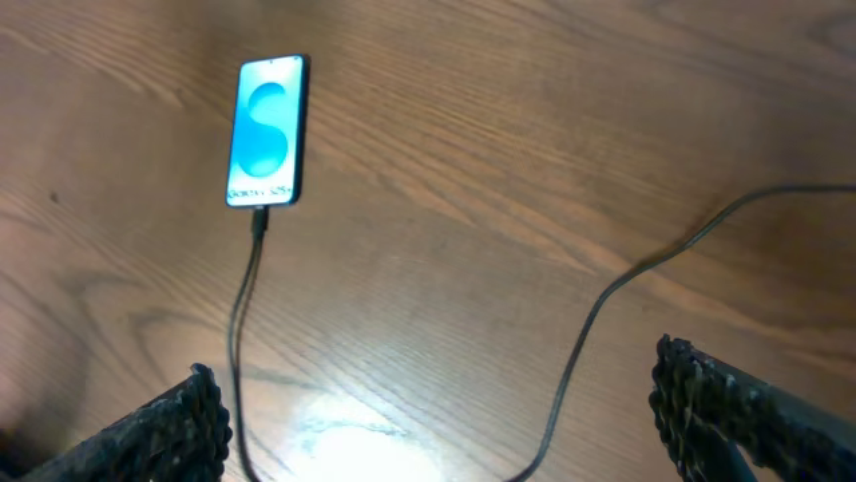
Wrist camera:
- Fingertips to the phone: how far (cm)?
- around 37.9cm
